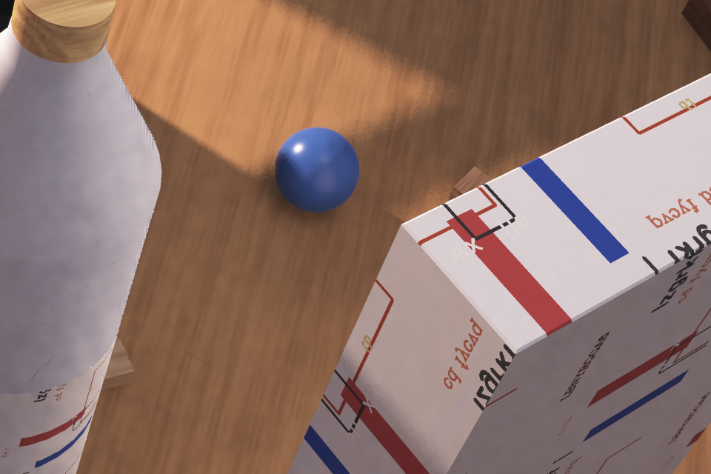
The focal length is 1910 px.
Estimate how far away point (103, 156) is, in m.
0.610
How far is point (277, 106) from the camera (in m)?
1.010
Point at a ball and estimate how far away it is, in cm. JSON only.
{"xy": [317, 169], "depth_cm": 93.8}
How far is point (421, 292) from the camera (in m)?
0.578
